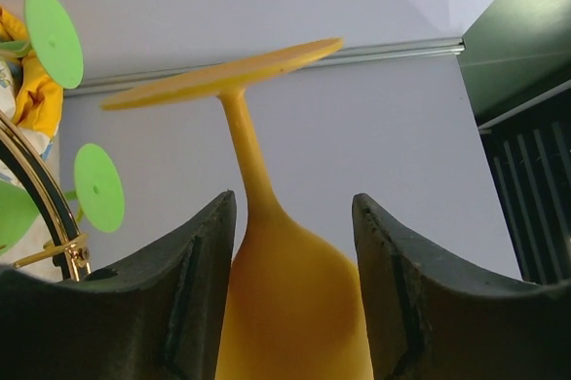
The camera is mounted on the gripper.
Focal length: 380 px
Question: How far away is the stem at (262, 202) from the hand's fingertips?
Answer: 19 mm

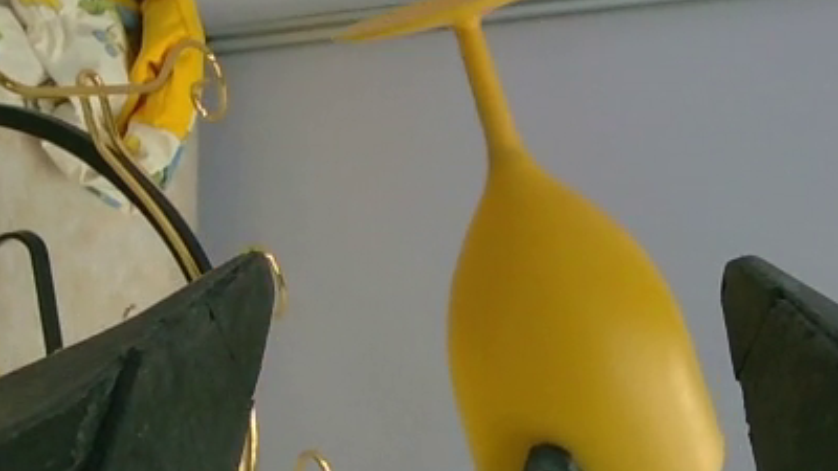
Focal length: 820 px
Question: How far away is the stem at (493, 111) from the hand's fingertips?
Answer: 103 mm

